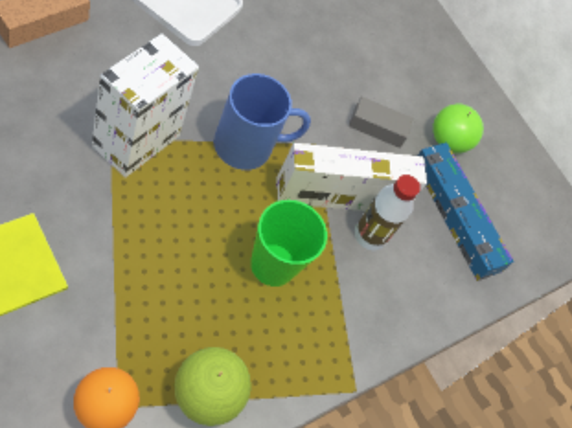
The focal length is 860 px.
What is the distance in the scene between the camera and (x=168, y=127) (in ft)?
3.547

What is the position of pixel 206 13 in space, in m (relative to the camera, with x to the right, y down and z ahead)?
(-0.115, -0.293, 1.245)

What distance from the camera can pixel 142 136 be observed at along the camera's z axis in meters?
1.032

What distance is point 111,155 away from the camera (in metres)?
1.080

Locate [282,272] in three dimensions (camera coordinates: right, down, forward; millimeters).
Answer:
(-4, 68, 1022)

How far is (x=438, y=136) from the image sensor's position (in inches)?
47.76

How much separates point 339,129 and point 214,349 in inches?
15.82

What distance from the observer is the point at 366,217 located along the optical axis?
1098 mm

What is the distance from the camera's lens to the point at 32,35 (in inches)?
45.00

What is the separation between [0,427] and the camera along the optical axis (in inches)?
36.51

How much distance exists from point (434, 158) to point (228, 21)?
1.188 feet

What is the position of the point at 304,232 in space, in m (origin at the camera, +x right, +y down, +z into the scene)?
(0.023, 0.022, 1.057)

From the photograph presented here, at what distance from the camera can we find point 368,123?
1200 mm

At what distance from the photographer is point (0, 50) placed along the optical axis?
1133 mm
